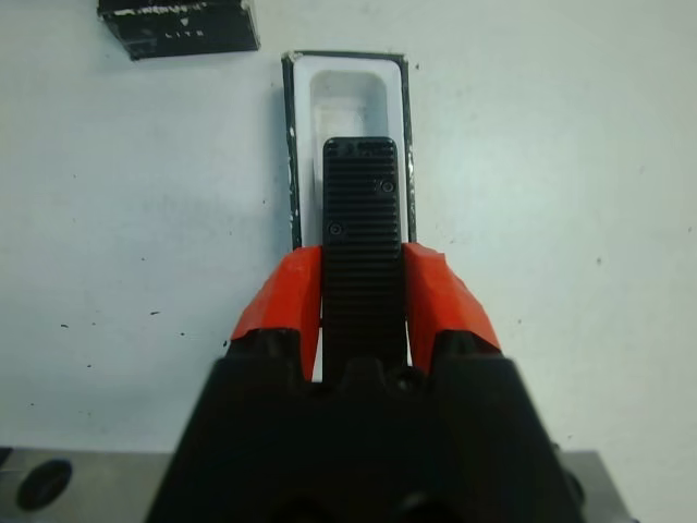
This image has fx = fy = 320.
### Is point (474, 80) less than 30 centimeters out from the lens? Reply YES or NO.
YES

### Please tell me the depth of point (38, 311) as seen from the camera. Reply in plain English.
From the lens, point (38, 311) is about 13.3 centimeters away.

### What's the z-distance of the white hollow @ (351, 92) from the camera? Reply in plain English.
In this image, the depth of the white hollow @ (351, 92) is roughly 13.7 centimeters.

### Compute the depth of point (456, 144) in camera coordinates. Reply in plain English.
Point (456, 144) lies at roughly 15.4 centimeters from the camera.

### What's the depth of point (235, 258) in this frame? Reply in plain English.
The depth of point (235, 258) is 14.2 centimeters.

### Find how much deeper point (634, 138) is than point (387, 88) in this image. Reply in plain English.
Point (634, 138) is more remote from the camera than point (387, 88) by 3.6 centimeters.

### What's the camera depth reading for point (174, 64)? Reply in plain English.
From where the picture was taken, point (174, 64) is about 13.8 centimeters away.

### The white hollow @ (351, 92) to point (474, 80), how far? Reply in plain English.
The straight-line distance between the white hollow @ (351, 92) and point (474, 80) is 6.3 centimeters.

